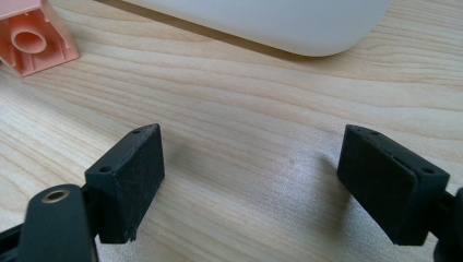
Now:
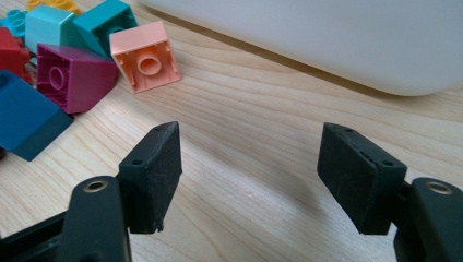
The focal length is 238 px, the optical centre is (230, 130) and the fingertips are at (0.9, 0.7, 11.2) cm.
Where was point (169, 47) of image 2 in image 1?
[48, 17]
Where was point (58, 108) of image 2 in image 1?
out of view
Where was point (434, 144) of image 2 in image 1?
[344, 104]
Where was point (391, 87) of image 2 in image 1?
[307, 50]
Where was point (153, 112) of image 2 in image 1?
[44, 98]
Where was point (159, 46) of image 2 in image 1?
[36, 16]
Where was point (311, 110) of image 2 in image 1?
[223, 80]
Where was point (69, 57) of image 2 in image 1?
out of view
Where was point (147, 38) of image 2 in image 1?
[14, 6]
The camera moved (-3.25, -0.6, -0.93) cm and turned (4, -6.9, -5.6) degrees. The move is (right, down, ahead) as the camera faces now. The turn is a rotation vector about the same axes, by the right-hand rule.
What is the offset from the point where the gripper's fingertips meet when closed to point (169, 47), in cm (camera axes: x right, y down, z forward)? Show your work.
Match in image 1: (48, 17)
Lens distortion: small
Without the rotation = (48, 17) rotated by (-4, 6.9, 5.6) degrees = (104, 30)
Shift in x = 104 - 169 = -65 px
Pixels from centre = 104 - 230 = -126 px
Depth = (focal length · move right - pixels from centre · move ahead) / shift = (238 · (-3.25) - (-126) · (-0.93)) / (-65) = (-773.5 - 117.18) / (-65) = -890.68 / (-65) = 13.7 cm
Right of the camera = (x - centre x) · depth / focal length = (169 - 230) · 13.7 / 238 = -3.5 cm
Down from the camera = (y - centre y) · depth / focal length = (47 - 130) · 13.7 / 238 = -4.8 cm
Offset = (right, down, depth) - fingertips = (-3.5, -4.8, 13.7) - (0.9, 0.7, 11.2) = (-4.4, -5.5, 2.5) cm
Between the fingers? no
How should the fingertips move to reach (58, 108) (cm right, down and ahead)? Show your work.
Match in image 1: out of view, so can't triangulate
Depth ≈ 13.3 cm
Right of the camera = (x - centre x) · depth / focal length = (58 - 230) · 13.3 / 238 = -9.6 cm
Down from the camera = (y - centre y) · depth / focal length = (108 - 130) · 13.3 / 238 = -1.2 cm
Offset = (right, down, depth) - fingertips = (-9.6, -1.2, 13.3) - (0.9, 0.7, 11.2) = (-10.5, -1.9, 2.1) cm
Between the fingers? no
